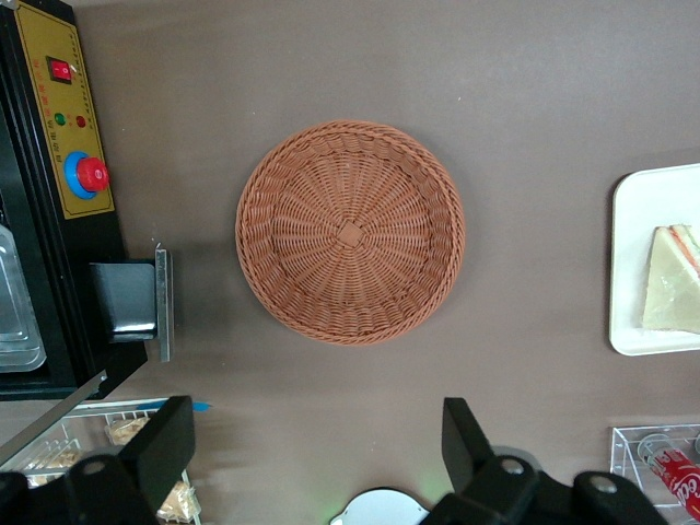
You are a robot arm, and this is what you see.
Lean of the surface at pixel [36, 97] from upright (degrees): 2
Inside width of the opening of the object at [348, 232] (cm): 27
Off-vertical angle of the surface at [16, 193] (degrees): 90
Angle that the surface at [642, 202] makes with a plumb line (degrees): 89
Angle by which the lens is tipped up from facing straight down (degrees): 16
